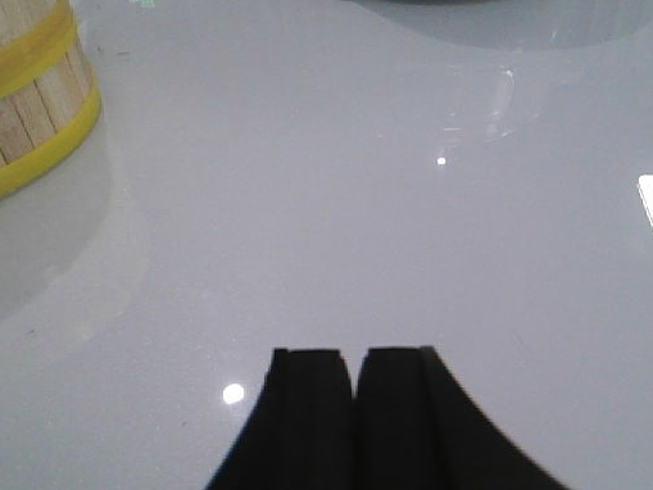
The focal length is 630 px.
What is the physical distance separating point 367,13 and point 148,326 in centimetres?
35.7

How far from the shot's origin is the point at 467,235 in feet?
1.071

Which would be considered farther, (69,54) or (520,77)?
(520,77)

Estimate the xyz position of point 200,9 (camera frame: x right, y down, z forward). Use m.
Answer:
(-0.111, -0.209, 0.561)

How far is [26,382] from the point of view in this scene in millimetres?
277

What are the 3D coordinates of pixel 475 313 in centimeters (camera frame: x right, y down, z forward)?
(6.8, 3.1, 28.9)

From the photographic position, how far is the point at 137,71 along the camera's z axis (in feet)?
1.576

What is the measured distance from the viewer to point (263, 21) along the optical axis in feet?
1.760

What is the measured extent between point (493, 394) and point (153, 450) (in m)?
0.136

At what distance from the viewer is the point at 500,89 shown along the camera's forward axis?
0.434 meters

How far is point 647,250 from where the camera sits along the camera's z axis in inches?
12.28

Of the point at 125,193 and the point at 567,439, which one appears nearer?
the point at 567,439

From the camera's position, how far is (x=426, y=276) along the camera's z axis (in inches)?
12.11

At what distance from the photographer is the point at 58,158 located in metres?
0.391

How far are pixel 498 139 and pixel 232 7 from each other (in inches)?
11.66

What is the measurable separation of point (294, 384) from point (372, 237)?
0.758 ft

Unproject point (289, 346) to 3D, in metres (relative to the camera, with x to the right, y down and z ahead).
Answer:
(-0.016, 0.045, 0.281)

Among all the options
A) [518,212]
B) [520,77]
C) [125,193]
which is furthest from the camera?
[520,77]

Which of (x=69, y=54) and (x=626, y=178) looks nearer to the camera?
(x=626, y=178)

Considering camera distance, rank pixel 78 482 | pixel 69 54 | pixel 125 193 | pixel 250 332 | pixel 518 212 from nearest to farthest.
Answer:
pixel 78 482 < pixel 250 332 < pixel 518 212 < pixel 125 193 < pixel 69 54

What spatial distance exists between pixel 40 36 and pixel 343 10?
0.870ft

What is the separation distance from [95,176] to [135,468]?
199mm

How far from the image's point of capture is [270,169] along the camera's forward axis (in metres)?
0.379
